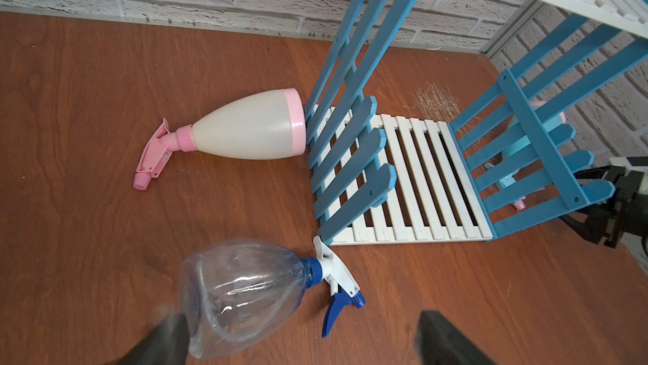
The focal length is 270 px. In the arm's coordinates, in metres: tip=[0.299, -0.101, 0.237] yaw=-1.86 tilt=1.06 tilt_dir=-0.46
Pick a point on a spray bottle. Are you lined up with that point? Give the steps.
Spray bottle: pixel (247, 124)
Spot straight below the gripper: (248, 340)
Error right in the image: about -0.026 m
Error up in the image: about 0.205 m
Image right, in the arm's axes = (cos(yaw), sin(yaw)) = (cos(-1.86), sin(-1.86)) = (-0.285, -0.958)
Image up, in the arm's axes = (-sin(yaw), cos(yaw)) = (0.958, -0.285)
Move = error right * image right + error up * image up = -0.026 * (-0.285, -0.958) + 0.205 * (0.958, -0.285) = (0.204, -0.034) m
New position = tip + move = (0.299, -0.101) + (0.204, -0.034) = (0.503, -0.135) m
Distance to move = sqrt(0.204^2 + (-0.034)^2) = 0.207 m
Lined up (within 0.02 m)? 0.207 >= 0.02, so no
